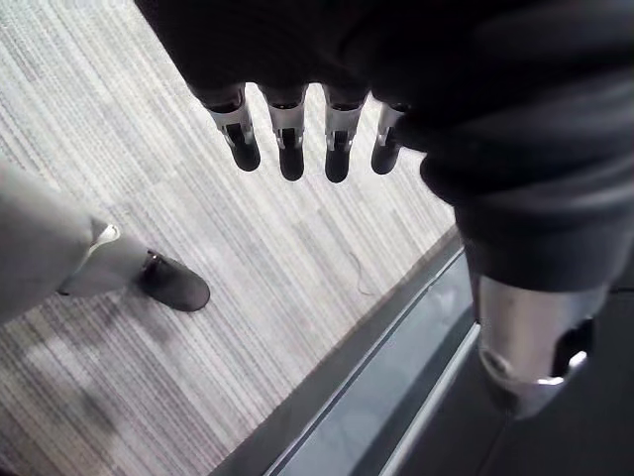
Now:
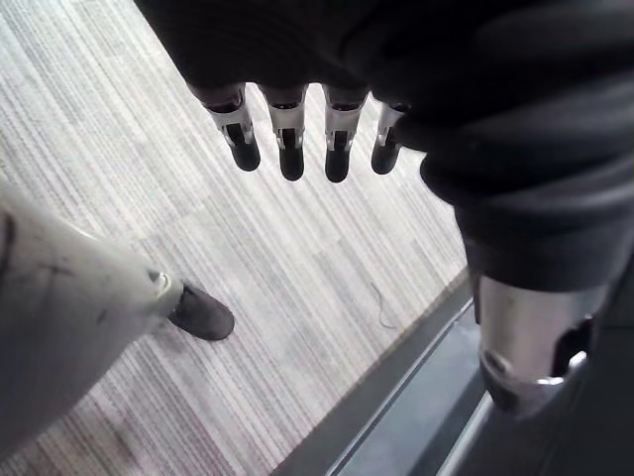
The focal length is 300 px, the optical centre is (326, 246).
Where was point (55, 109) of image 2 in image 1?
[12, 66]
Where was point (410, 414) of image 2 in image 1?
[385, 373]
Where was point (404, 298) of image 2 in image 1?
[382, 267]
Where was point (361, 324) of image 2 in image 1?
[340, 293]
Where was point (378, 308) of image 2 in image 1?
[357, 276]
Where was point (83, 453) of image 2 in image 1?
[58, 422]
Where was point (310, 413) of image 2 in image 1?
[289, 376]
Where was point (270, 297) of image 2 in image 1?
[249, 265]
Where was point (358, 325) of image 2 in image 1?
[337, 294]
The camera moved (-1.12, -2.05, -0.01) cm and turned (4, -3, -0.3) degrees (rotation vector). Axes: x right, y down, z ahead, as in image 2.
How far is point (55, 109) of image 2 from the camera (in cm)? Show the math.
Same point in image 1: (12, 66)
Lens distortion: too large to triangulate
Depth by eye ≈ 51.1 cm
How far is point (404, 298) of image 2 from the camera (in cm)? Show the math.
Same point in image 1: (382, 267)
Lens distortion: small
Corrected for the turn = (382, 267) rotated by (-4, 3, 0.3) degrees = (399, 289)
Shift in y = 289 − 298 = -9 px, too small to triangulate
Depth by eye ≈ 72.6 cm
